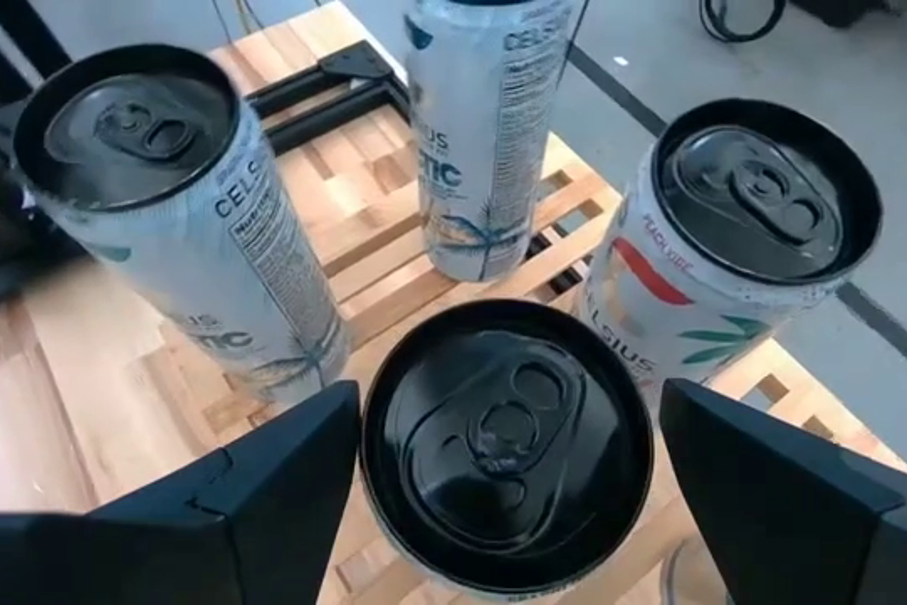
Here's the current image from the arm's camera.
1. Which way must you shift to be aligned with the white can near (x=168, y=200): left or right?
left
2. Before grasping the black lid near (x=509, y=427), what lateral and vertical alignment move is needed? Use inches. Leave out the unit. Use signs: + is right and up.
[-0.1, -0.3]
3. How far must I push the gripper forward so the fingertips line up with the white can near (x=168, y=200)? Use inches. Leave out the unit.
1.2
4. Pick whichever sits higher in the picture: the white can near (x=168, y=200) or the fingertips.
the white can near (x=168, y=200)
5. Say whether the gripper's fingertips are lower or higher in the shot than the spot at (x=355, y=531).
higher
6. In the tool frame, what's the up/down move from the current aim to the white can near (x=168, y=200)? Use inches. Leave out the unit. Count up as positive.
+1.3
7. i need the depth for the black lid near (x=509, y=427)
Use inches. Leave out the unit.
4.4
